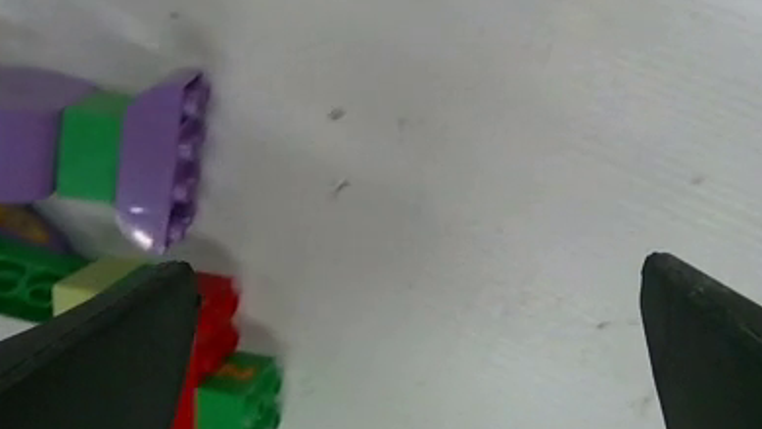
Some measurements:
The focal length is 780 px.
Which horizontal way, in image terms, does the green brick at (91,138) need to be moved to align with the gripper?
right
If the gripper moves 4.3 cm forward, will its fingertips undershoot the green brick at (91,138)?
Yes
